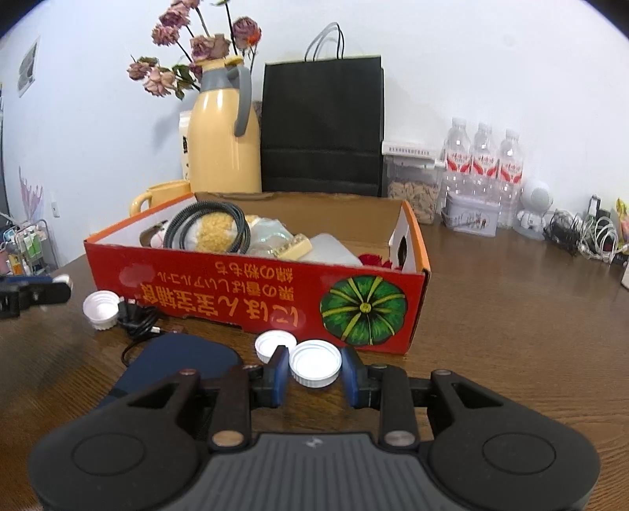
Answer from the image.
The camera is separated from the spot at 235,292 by 212 millimeters.
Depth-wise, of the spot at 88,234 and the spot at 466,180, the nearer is the spot at 466,180.
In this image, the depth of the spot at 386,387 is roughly 82 millimeters.
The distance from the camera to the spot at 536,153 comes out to 480 millimeters.
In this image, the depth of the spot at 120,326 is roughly 222 millimeters.
